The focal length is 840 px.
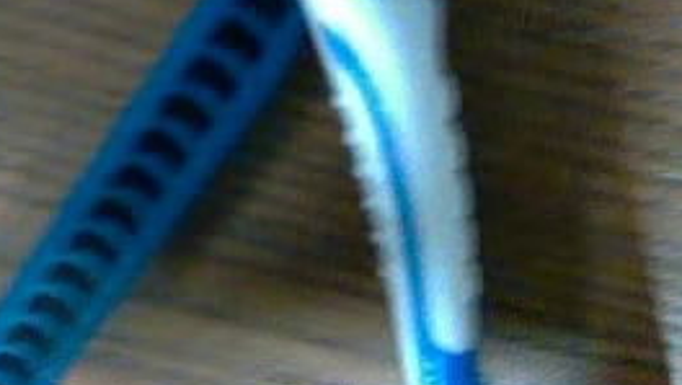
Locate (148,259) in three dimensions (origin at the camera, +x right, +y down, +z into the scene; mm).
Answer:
(-23, 8, 97)

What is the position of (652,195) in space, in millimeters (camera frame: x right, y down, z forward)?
(34, 0, 93)

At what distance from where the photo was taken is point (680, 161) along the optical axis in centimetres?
9.2

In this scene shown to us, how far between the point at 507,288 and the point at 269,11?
0.04m

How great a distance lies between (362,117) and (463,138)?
1.3cm

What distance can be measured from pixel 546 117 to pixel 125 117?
46 mm

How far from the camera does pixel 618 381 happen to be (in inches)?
3.88

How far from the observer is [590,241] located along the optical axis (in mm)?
95

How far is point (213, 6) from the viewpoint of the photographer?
0.09 metres

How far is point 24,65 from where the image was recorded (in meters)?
0.09

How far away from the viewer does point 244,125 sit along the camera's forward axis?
3.54 inches

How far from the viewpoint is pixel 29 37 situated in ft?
0.30

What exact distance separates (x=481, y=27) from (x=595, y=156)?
0.02m

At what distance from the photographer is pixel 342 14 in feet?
0.26

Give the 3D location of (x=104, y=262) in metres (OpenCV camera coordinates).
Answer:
(-0.027, 0.008, 0.095)

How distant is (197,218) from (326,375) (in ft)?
0.08

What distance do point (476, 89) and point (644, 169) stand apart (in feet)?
0.07

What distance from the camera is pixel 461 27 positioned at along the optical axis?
0.294 ft
